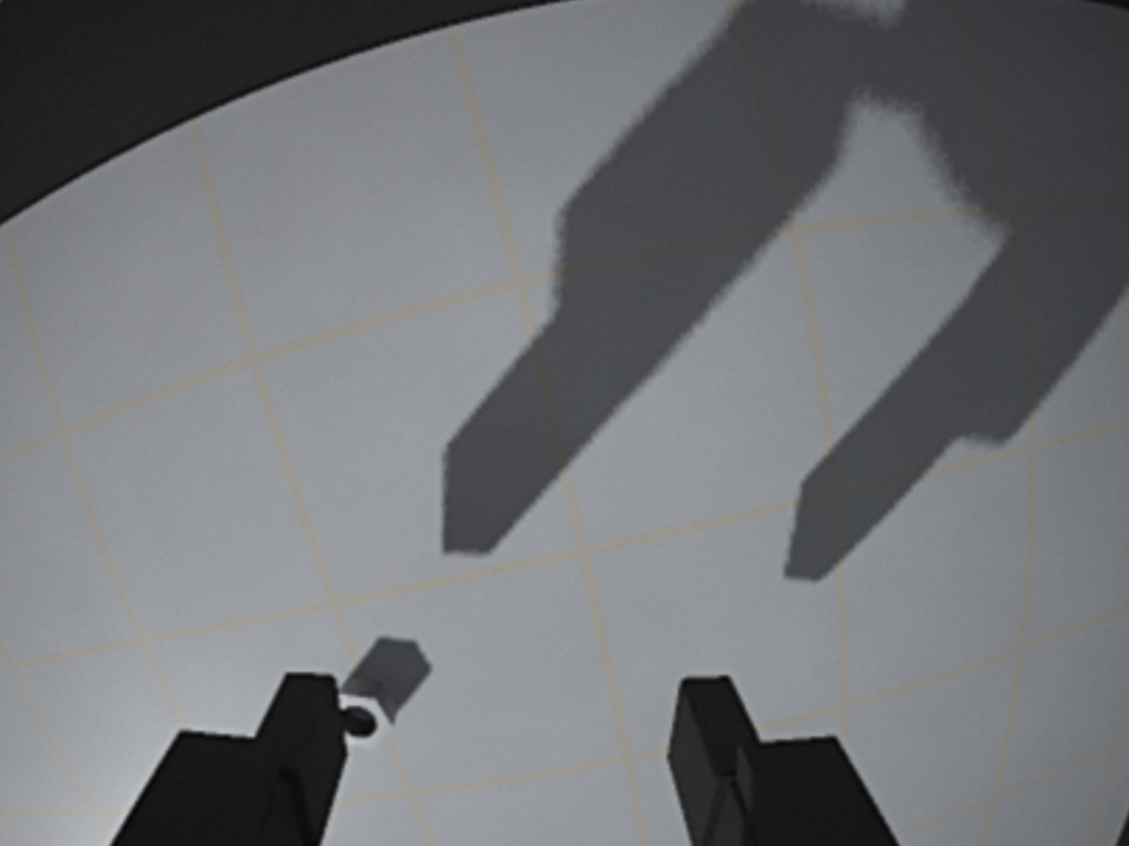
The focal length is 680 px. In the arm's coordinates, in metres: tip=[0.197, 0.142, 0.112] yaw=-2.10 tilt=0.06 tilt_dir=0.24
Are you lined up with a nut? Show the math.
Nut: at (365, 726)
Spot straight below the gripper: (512, 663)
Gap right in the image ~ -0.031 m
Gap up in the image ~ -0.016 m
Image right, in the arm's axes = (cos(yaw), sin(yaw)) = (cos(-2.10), sin(-2.10)) = (-0.505, -0.863)
Image up, in the arm's axes = (-sin(yaw), cos(yaw)) = (0.863, -0.505)
Move = gap right * image right + gap up * image up = -0.031 * (-0.505, -0.863) + (-0.016) * (0.863, -0.505) = (0.002, 0.035) m
Goal = tip + move = (0.197, 0.142) + (0.002, 0.035) = (0.199, 0.177) m
Length of the move = sqrt(0.002**2 + 0.035**2) = 0.035 m
Lined up (within 0.02 m)? 0.035 >= 0.02, so no
